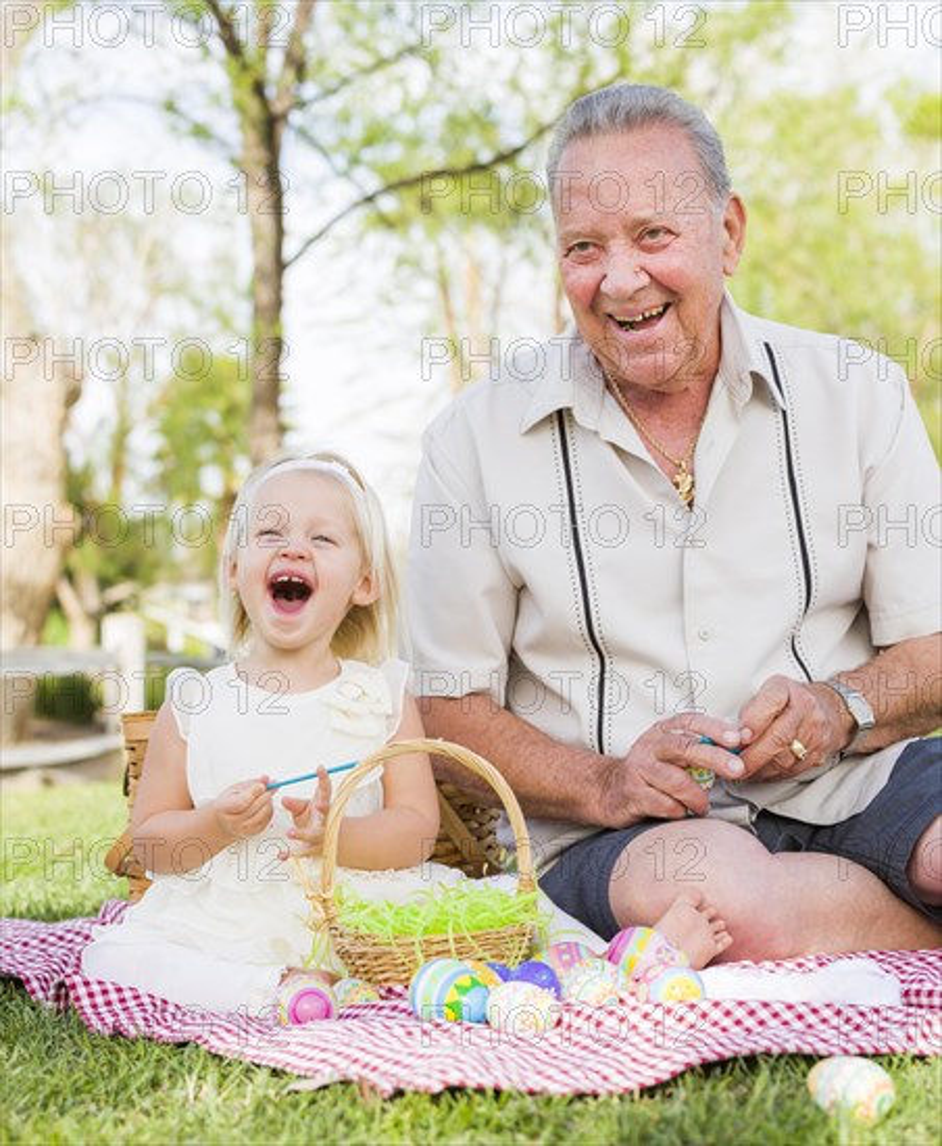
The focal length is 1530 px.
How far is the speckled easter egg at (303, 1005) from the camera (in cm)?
260.4
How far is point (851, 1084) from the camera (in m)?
2.06
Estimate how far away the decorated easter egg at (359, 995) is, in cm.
269.1
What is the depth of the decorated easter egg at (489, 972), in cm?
257.0
